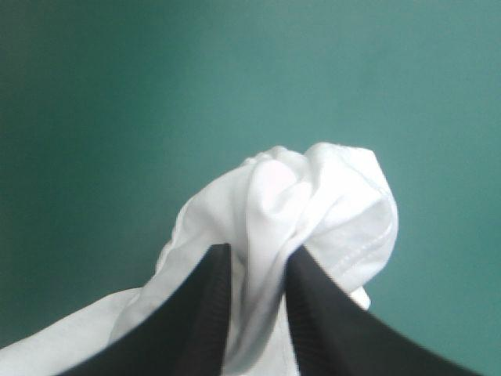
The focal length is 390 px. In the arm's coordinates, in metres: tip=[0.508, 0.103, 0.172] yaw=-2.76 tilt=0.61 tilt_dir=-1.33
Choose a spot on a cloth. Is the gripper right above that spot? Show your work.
Cloth: pixel (263, 215)
Going straight down, the gripper lands at: (254, 271)
Offset right in the image ≈ 0.000 m
Offset up in the image ≈ 0.016 m
Image right, in the arm's axes = (cos(yaw), sin(yaw)) = (cos(-2.76), sin(-2.76)) = (-0.928, -0.372)
Image up, in the arm's axes = (-sin(yaw), cos(yaw)) = (0.372, -0.928)
Move = offset right · image right + offset up · image up = 0.000 · (-0.928, -0.372) + 0.016 · (0.372, -0.928) = (0.006, -0.015) m
New position = tip + move = (0.508, 0.103) + (0.006, -0.015) = (0.514, 0.088) m
Length of the move = √(0.006² + (-0.015)²) = 0.016 m
Lined up (within 0.02 m)? 0.016 < 0.02, so yes
